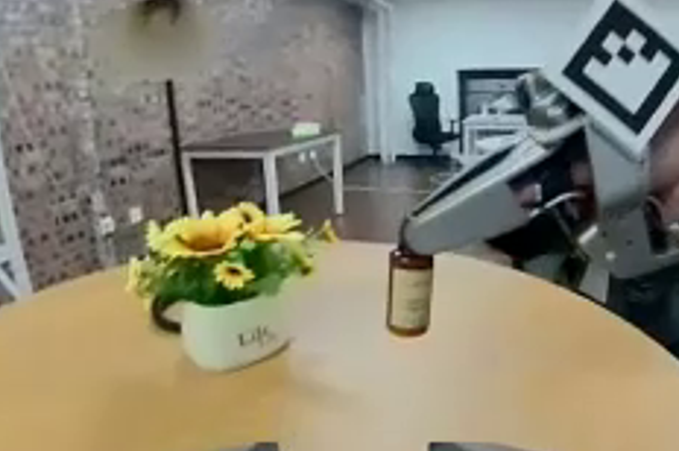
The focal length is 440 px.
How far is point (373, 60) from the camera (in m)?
5.720
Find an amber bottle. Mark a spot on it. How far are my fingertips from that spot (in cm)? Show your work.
Where the fingertips would meet: at (378, 419), depth: about 11.0 cm
Amber bottle: at (411, 291), depth: about 26.5 cm
Ahead = object depth - fingertip depth = 26.5 - 11.0 = 15.5 cm
Right of the fingertips: about 3.0 cm
Down from the fingertips: about -0.8 cm
Total distance = sqrt(ahead^2 + right^2 + down^2) = sqrt(15.5^2 + 3.0^2 + (-0.8)^2) = 15.8 cm
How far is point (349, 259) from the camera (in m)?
0.814
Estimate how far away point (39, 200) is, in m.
2.082
